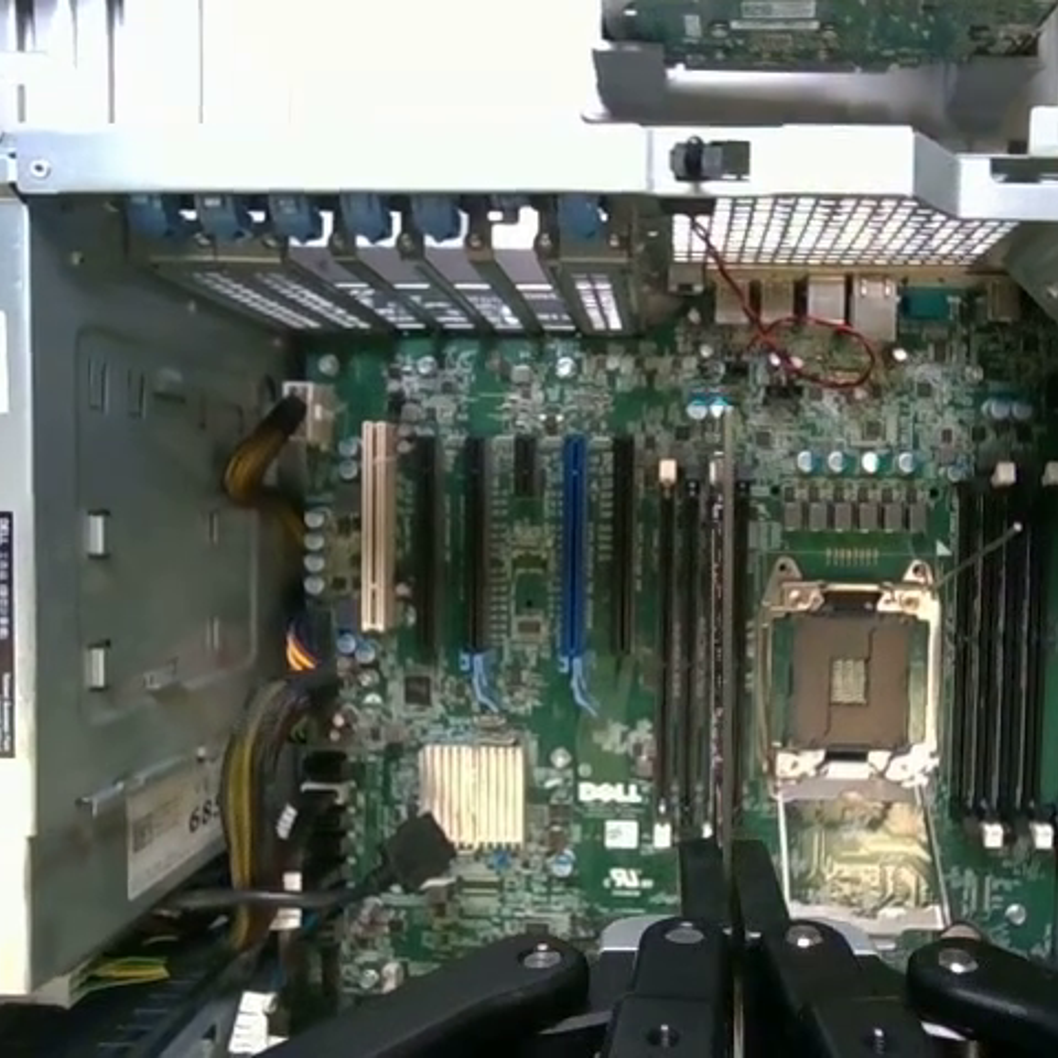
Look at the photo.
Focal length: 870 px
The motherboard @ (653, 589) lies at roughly 36.8 cm from the camera.
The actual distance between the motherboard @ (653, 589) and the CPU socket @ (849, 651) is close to 8.7 cm.
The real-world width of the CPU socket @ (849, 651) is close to 7.6 cm.
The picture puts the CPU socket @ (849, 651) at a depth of 36.7 cm.
